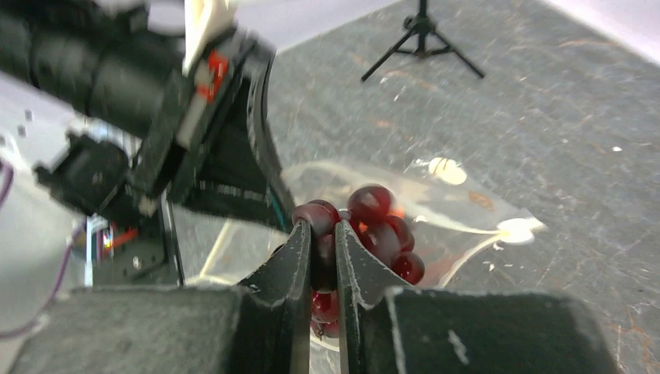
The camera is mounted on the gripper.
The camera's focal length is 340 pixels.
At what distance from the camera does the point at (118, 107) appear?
Estimated at 16.0 cm.
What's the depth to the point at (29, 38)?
14.8 cm or so.
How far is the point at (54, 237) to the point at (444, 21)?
Straight line: 73.1 cm.
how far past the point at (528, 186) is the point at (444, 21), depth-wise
That's about 19.8 cm.
